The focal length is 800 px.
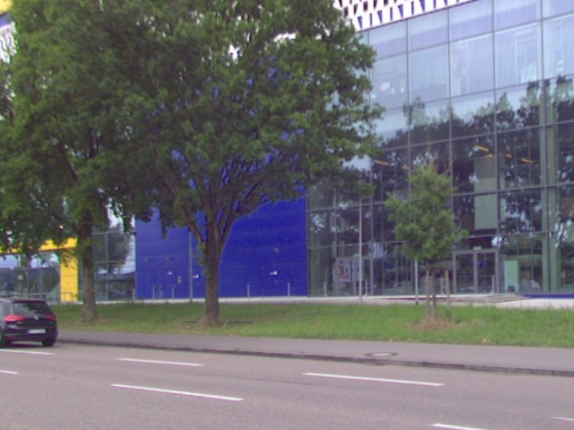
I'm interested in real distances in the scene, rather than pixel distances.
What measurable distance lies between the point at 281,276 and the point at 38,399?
3955cm

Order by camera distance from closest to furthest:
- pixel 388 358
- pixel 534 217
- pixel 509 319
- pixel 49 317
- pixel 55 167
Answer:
pixel 388 358
pixel 49 317
pixel 509 319
pixel 55 167
pixel 534 217

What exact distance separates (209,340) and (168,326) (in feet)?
24.6

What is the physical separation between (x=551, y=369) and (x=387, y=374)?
10.3 feet

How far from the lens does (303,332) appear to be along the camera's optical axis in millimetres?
24422

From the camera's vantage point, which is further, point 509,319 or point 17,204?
point 17,204

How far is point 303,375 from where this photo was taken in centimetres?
1477

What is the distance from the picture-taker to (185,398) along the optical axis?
10.7 meters

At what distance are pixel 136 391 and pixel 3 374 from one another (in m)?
4.36

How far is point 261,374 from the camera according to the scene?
14.7m

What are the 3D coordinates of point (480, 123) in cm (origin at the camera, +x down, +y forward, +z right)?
(-683, 6112, 1492)

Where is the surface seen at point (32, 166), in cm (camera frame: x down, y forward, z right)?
(-183, 3304, -1007)

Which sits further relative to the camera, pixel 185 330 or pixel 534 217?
pixel 534 217

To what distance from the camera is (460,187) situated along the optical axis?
2376cm

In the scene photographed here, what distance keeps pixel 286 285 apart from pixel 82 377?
35888mm

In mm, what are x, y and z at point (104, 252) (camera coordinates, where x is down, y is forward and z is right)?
(1663, 36093, -7984)

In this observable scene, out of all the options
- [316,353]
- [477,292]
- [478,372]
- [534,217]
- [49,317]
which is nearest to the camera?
[478,372]

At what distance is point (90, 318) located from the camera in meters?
36.0

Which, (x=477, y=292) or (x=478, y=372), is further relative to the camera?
(x=477, y=292)

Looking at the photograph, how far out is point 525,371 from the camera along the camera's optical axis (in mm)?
15053

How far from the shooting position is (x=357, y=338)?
22.5 metres

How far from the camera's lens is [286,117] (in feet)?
88.3

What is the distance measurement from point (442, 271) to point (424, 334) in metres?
2.73
